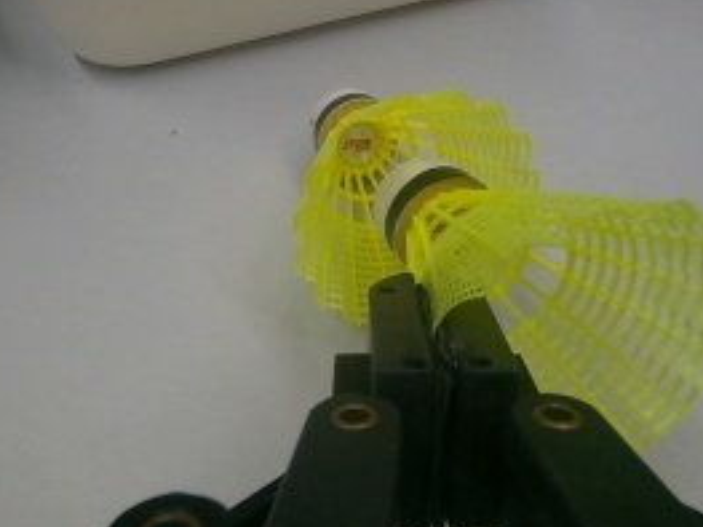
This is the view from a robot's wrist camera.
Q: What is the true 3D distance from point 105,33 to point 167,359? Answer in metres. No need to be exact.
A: About 0.14 m apart.
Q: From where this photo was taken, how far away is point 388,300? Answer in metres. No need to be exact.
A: Somewhere near 0.10 m.
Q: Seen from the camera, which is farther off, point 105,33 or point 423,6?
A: Point 423,6 lies farther out.
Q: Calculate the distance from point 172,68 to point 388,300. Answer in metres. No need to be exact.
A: That's roughly 0.18 m.
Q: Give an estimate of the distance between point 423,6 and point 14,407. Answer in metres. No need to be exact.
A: Estimated: 0.23 m.
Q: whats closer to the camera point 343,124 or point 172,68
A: Point 343,124 is the nearer one.
